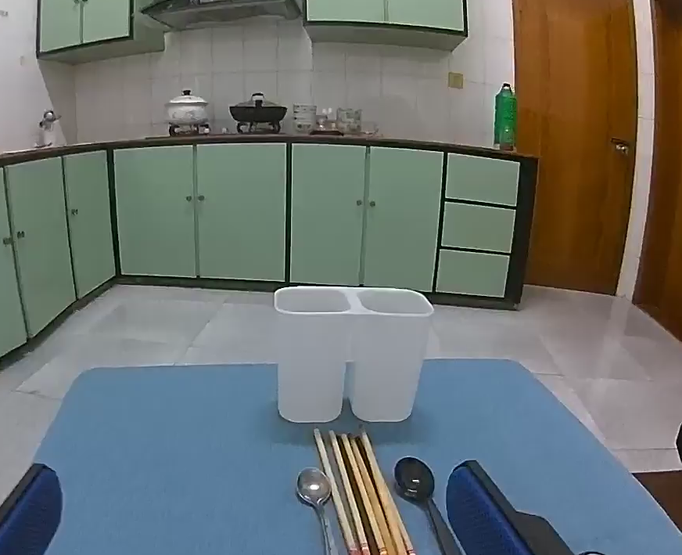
Q1. Can you tell me which is farther away, the white two-compartment utensil holder located at [352, 354] or point [12, 385]?
A1. point [12, 385]

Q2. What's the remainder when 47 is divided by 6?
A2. The remainder is 5.

Q3. Check if the metal spoon located at [324, 536] is closer to camera than point [375, 247].
A3. yes

Q4. Give the depth of point [327, 51] relative to the camera. [inches] Number only.
A4. 99.1

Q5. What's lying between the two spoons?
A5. A group of wooden chopsticks is lying between them.

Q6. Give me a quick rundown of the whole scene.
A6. It's a kitchen with light green cabinets, pots on the stovetop and a wooden door on the right. In the foreground, a blue surface holds a white two-part container, some chopsticks and two spoons. Dark blue gripper parts show at the lower edges.

Q7. For my depth test, please say which of the black spoon located at [430, 517] and point [477, 201] is the farther object.
A7. point [477, 201]

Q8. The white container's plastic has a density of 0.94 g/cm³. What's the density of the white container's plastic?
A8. Its density is 0.94 g/cm³.

